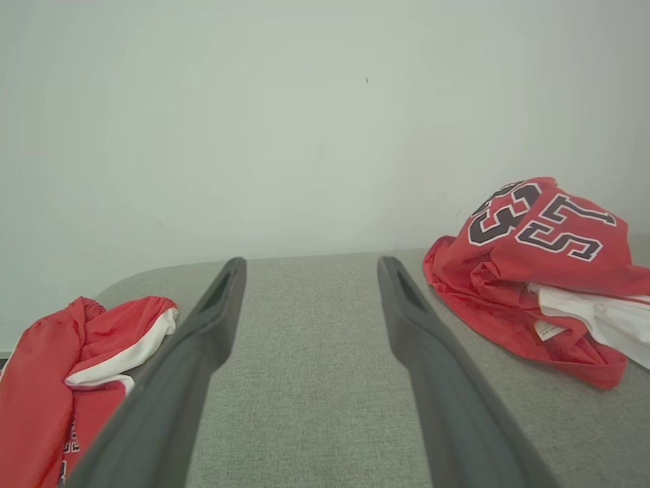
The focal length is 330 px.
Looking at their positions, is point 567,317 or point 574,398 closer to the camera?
point 574,398

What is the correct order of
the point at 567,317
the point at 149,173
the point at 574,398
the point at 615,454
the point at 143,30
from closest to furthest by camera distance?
the point at 615,454
the point at 574,398
the point at 567,317
the point at 143,30
the point at 149,173

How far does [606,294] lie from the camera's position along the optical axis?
11.54 inches

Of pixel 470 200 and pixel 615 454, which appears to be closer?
pixel 615 454

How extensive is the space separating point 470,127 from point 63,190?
745 mm

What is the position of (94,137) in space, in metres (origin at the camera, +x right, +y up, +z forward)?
(-0.398, 0.185, 0.541)

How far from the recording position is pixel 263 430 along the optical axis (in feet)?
0.77

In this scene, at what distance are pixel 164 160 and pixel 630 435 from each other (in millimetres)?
670

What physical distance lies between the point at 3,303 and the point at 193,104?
0.61 metres

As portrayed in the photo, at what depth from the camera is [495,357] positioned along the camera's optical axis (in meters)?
0.29

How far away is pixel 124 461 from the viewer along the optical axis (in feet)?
0.16

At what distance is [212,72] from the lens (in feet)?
1.72

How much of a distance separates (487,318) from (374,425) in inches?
6.40

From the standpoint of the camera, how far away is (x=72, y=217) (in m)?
0.59

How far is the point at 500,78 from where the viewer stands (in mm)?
563

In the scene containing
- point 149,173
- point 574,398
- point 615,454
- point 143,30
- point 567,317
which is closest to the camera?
point 615,454

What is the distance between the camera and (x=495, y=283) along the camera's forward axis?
1.058 ft

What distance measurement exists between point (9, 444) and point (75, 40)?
567 millimetres

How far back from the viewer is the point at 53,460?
21.0 cm

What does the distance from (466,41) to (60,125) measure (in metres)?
0.69

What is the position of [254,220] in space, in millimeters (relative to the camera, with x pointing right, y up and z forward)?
(-134, 44, 622)

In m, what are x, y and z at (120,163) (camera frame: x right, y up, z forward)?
(-0.362, 0.144, 0.561)
